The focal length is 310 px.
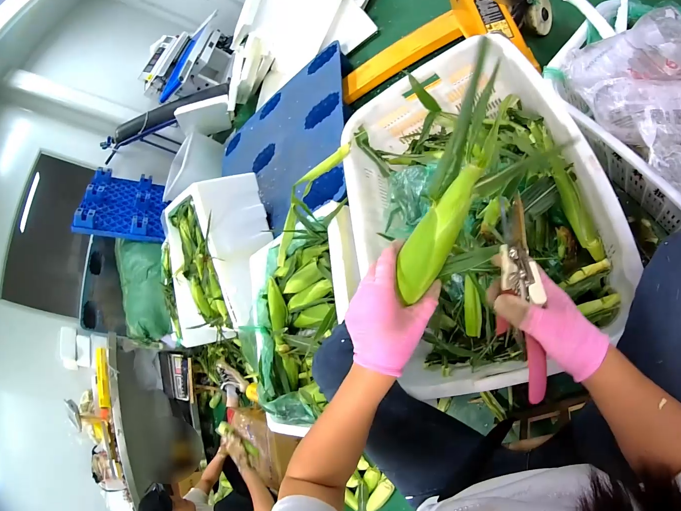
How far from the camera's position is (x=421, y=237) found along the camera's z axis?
0.316 m

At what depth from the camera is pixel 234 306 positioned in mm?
1153

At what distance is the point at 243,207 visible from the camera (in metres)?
1.200

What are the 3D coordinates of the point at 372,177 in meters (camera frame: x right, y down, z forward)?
(0.076, -0.192, 0.738)

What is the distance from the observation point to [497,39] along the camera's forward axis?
46.7 centimetres

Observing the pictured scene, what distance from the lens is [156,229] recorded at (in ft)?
6.857

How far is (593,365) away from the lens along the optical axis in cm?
19.4

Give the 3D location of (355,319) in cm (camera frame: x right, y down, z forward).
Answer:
(1.7, 7.4, 35.2)

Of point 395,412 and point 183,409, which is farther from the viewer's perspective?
point 183,409

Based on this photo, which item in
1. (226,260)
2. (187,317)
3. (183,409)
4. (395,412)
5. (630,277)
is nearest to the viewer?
(630,277)

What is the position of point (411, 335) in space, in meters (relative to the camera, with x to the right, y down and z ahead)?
(0.077, 0.089, 0.323)

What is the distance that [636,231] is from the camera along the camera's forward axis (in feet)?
1.555

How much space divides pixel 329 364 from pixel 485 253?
1.094ft

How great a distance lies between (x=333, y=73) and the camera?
1.275m

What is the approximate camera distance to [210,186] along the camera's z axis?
1.070m

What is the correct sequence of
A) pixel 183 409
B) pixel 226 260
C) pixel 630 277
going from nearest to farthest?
pixel 630 277 → pixel 226 260 → pixel 183 409

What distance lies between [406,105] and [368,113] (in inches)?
4.21

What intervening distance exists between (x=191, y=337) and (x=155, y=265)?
0.780 m

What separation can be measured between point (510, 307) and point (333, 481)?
0.314 metres

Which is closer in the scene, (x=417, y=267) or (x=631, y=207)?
(x=417, y=267)

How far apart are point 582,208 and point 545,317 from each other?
0.349 m

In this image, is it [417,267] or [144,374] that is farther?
[144,374]

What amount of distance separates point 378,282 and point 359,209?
35.6 cm
